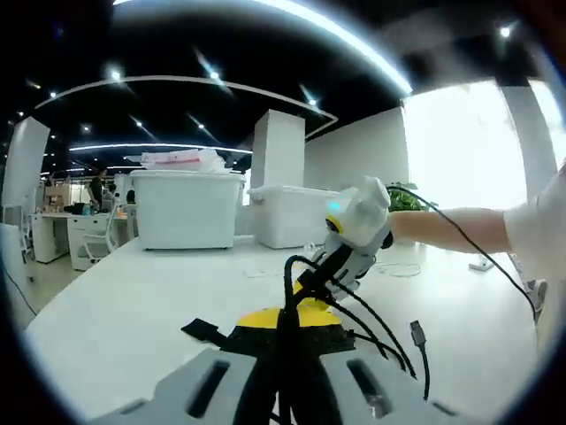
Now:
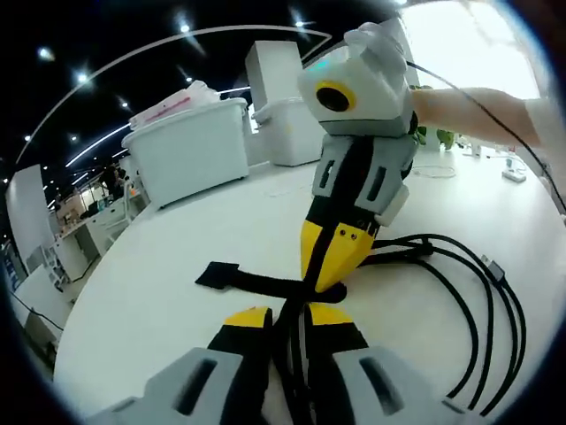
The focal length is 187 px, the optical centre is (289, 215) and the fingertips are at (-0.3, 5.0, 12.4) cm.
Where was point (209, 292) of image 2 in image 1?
[191, 340]
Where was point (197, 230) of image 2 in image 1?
[181, 287]
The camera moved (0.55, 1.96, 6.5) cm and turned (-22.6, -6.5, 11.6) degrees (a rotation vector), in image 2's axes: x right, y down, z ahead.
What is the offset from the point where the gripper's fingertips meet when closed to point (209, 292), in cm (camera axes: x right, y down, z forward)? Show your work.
Same point in image 1: (191, 340)
Lens distortion: too large to triangulate
Depth ≈ 15.6 cm
Right of the camera ≈ -7.7 cm
Down from the camera ≈ 7.3 cm
From the fingertips = (right, down, depth) − fingertips = (-7.7, 7.3, 15.6) − (-0.3, 5.0, 12.4) = (-7.4, 2.3, 3.2) cm
Between the fingers? no
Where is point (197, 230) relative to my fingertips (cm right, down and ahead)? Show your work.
Same point in image 1: (181, 287)
Lens distortion: too large to triangulate
Depth ≈ 29.4 cm
Right of the camera ≈ -15.9 cm
Down from the camera ≈ 2.5 cm
From the fingertips = (right, down, depth) − fingertips = (-15.9, 2.5, 29.4) − (-0.3, 5.0, 12.4) = (-15.6, -2.5, 17.0) cm
Between the fingers? no
